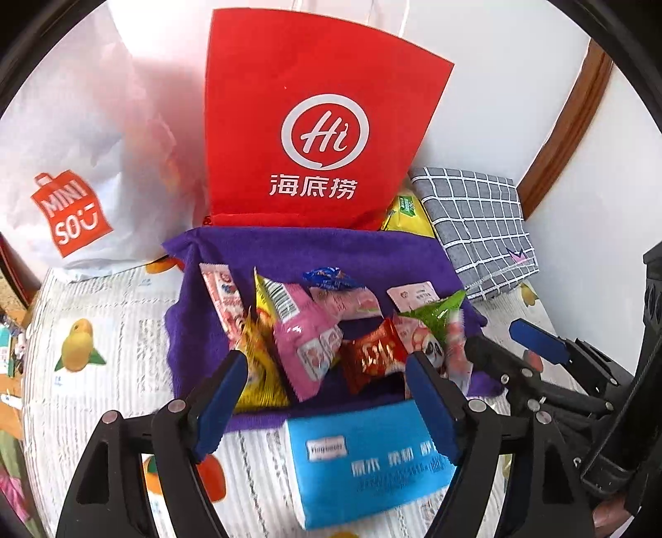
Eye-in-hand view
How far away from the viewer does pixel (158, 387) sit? 185 mm
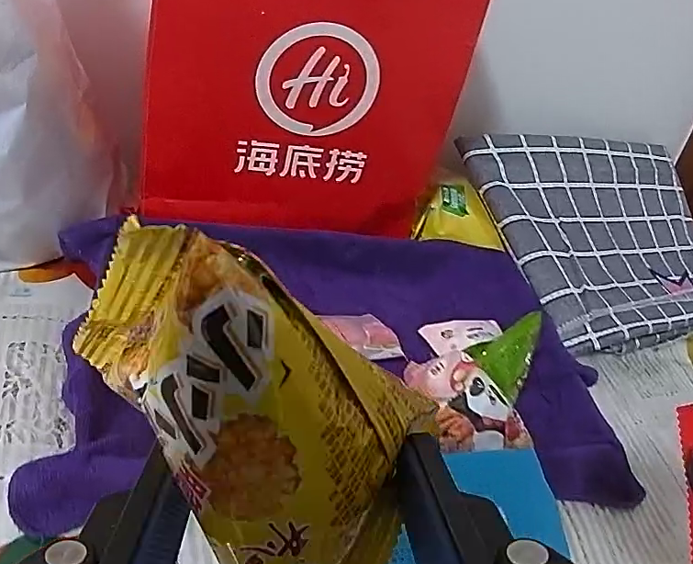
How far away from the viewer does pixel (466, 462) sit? 271 mm
